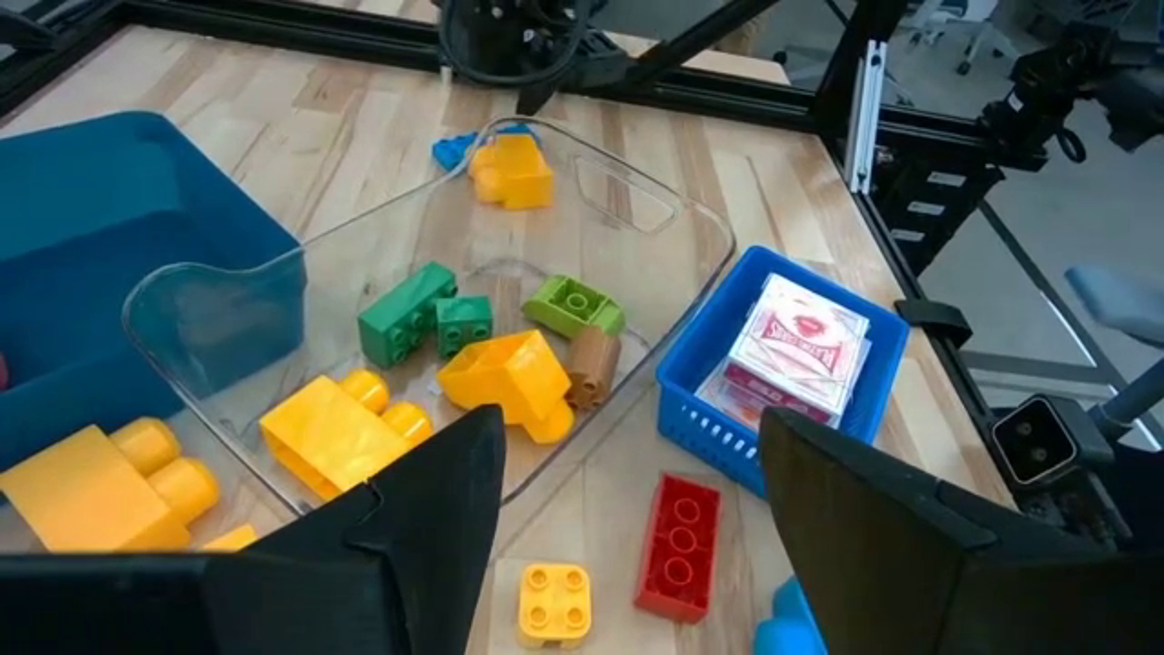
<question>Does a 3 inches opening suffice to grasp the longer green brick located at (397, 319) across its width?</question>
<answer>Yep.</answer>
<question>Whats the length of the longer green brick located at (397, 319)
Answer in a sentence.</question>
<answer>I'd say 2.6 inches.</answer>
